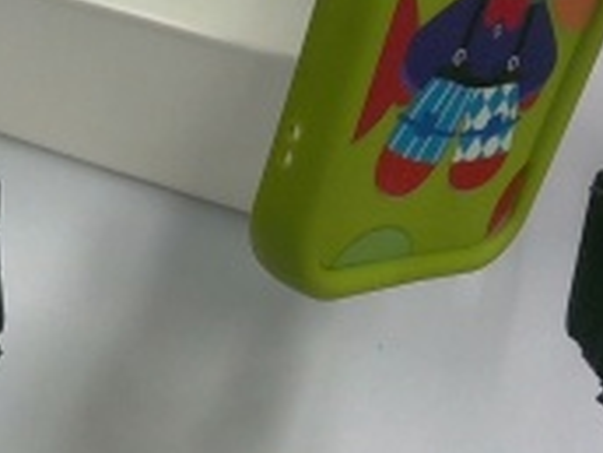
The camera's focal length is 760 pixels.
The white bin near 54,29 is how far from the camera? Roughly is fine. I'd estimate 10 in.
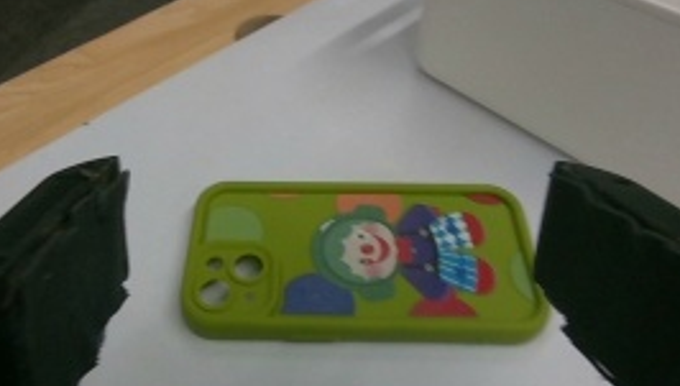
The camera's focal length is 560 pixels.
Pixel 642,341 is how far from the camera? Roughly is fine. I'd estimate 3 in.
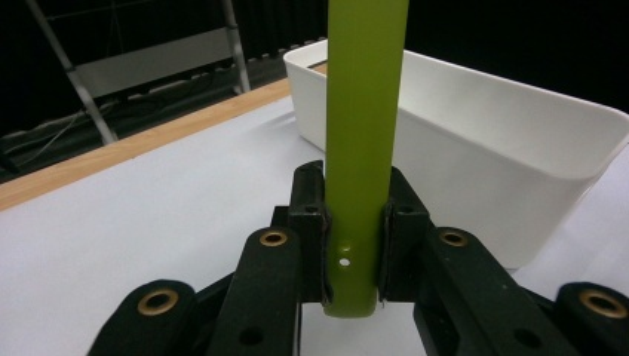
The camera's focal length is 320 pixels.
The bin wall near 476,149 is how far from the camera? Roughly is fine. I'd estimate 8 in.
